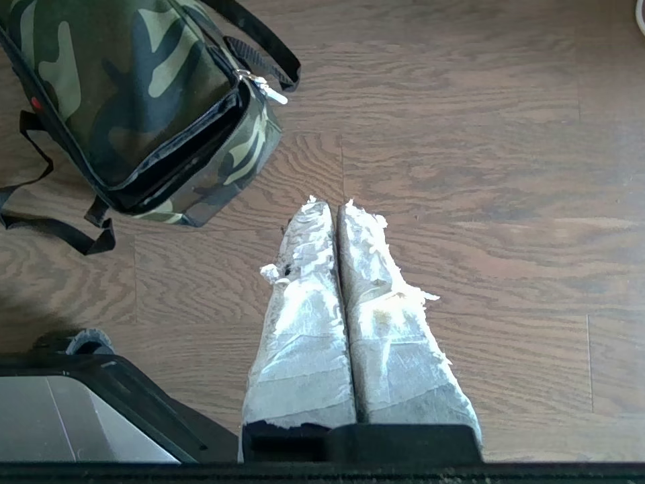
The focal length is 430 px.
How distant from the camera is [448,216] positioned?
585mm

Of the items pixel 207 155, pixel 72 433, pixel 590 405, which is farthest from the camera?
pixel 590 405

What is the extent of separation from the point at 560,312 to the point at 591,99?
0.28 m

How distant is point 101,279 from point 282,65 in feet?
1.28

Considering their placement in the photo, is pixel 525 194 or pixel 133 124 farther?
pixel 525 194

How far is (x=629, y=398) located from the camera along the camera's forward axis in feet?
1.90

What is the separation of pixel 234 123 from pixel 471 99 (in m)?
0.33

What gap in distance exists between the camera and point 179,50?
44.5 cm

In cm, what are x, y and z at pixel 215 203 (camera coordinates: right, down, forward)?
(-14.3, -5.0, 56.5)

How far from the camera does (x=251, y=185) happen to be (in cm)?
59.3

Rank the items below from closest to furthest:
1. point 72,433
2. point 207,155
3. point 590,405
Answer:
point 72,433, point 207,155, point 590,405

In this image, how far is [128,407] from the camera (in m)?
0.35

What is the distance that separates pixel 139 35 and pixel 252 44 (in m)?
0.19

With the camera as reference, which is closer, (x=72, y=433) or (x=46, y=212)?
(x=72, y=433)

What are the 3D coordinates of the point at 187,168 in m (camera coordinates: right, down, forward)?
(-0.141, -0.076, 0.443)

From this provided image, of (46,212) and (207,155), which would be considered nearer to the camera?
(207,155)

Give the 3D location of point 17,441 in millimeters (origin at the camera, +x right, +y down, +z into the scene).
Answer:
(-259, 170, 346)

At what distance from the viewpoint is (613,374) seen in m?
0.58

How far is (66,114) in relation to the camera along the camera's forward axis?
0.43 m

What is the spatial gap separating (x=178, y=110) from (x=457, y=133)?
364mm

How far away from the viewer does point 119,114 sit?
430 mm

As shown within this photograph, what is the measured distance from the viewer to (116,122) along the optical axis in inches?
16.91

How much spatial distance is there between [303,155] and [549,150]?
1.068 ft
